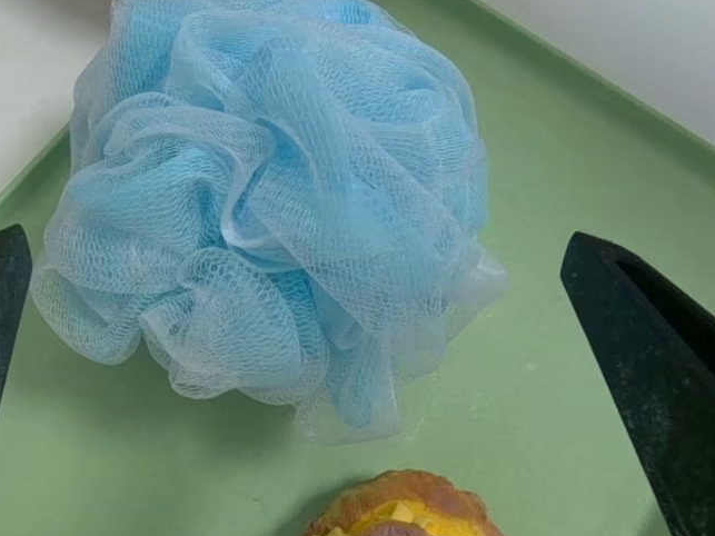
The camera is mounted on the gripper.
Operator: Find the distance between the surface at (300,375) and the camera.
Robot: 19 centimeters.
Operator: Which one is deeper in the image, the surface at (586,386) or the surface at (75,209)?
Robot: The surface at (586,386).
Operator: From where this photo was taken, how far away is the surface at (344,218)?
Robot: 18 centimeters.
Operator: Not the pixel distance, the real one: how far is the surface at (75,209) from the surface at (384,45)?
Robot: 9 centimeters.
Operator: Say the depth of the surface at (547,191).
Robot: 31 centimeters.
